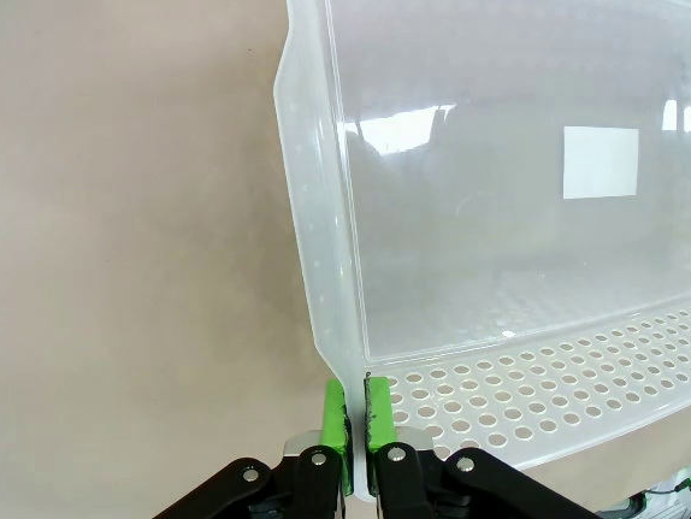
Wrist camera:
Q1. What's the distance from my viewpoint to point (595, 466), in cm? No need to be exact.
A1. 26 centimeters.

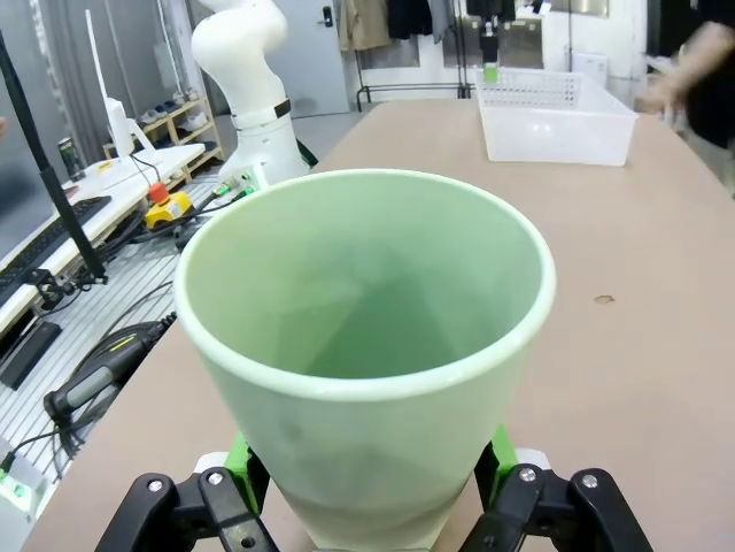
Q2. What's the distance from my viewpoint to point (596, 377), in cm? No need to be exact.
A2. 24 centimeters.

